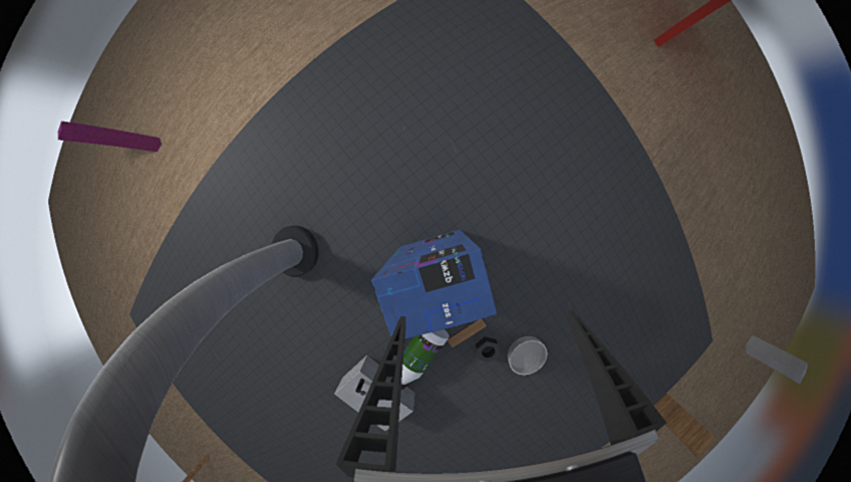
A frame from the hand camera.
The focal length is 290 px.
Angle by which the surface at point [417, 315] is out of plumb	90 deg
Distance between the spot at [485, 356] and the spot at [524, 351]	3.1 in
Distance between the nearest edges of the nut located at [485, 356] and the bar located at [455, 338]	0.7 in
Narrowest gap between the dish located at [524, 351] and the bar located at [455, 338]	2.6 in
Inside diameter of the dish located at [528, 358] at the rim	2.7 in
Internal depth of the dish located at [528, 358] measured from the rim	0.7 in
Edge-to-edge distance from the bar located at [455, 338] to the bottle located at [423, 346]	0.5 in
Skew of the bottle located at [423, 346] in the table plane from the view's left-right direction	59 deg
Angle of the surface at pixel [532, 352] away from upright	90 deg
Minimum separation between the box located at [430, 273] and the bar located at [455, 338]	3.7 in
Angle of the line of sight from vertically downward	7 deg
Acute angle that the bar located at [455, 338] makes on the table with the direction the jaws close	36 deg
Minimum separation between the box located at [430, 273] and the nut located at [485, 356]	5.2 in
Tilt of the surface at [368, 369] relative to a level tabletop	90 deg
